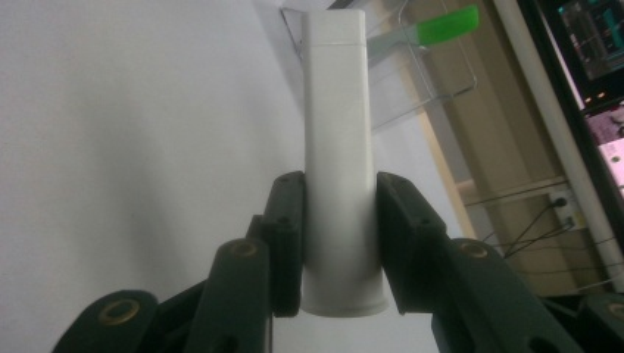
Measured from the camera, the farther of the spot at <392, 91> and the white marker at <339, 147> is the spot at <392, 91>.
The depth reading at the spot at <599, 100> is one thousand one hundred sixteen millimetres.
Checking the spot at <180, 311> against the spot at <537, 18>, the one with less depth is the spot at <180, 311>.
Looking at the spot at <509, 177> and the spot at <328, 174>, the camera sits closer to the spot at <328, 174>.
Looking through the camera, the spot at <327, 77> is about eighty-two millimetres away.
